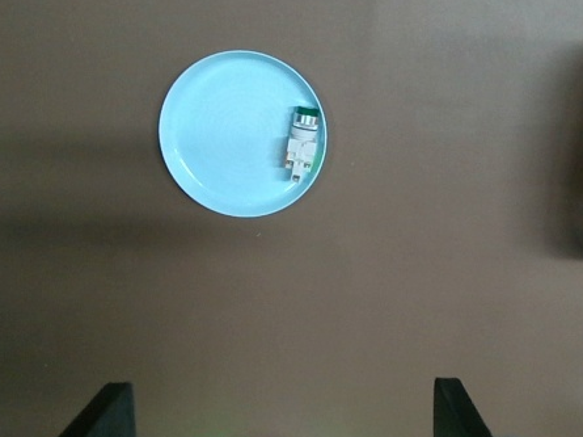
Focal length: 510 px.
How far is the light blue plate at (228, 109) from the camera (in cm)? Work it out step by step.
Actual span ≈ 18.6 cm
Edge pixels: (159, 133), (326, 133)
Span in pixels = 326 - 159 = 167 px
Distance from the camera = focal length * actual span / span in pixels = 510 * 18.6 / 167 = 56.8 cm
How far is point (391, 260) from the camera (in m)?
0.621
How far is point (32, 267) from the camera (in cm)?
62.2
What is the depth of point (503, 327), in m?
0.647
